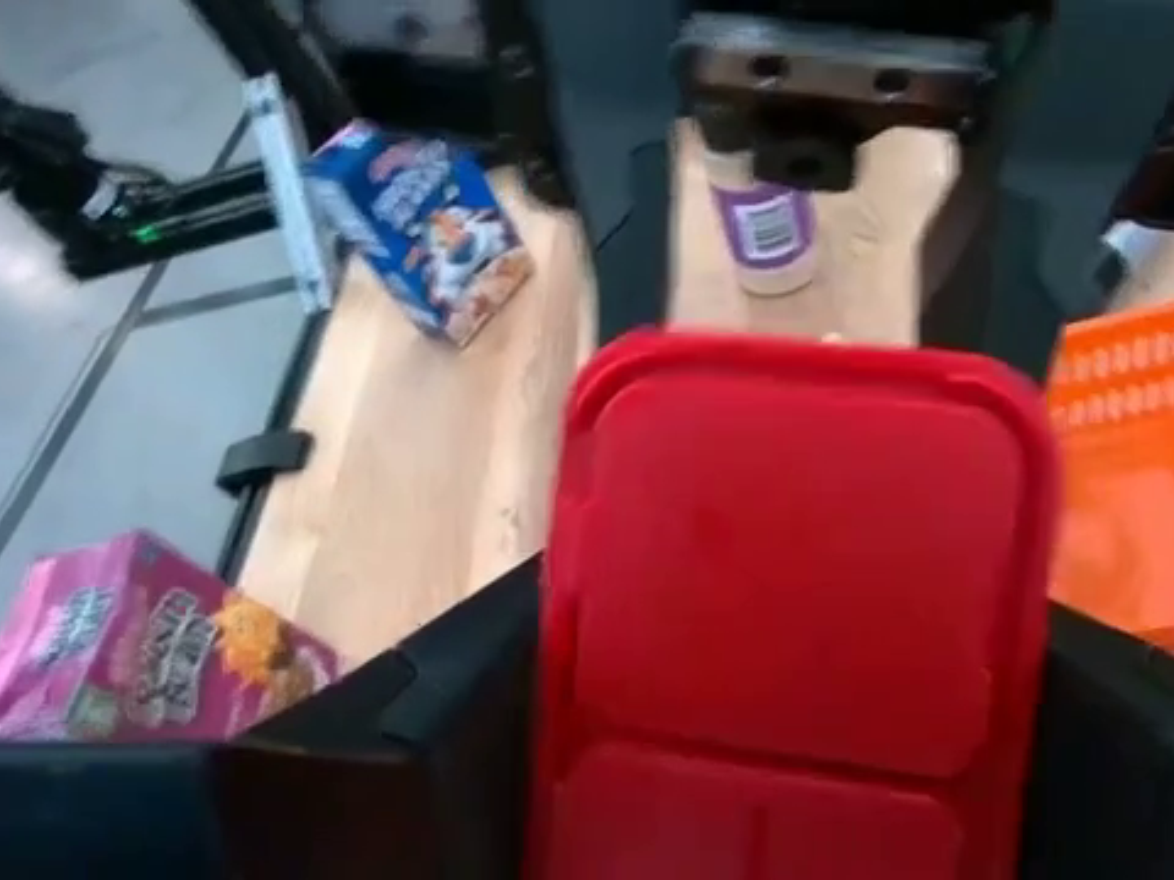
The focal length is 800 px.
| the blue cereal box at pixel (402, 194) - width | 7.7 cm |
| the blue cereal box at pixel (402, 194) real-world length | 12.5 cm |
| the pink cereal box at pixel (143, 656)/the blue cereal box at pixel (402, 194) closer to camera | the pink cereal box |
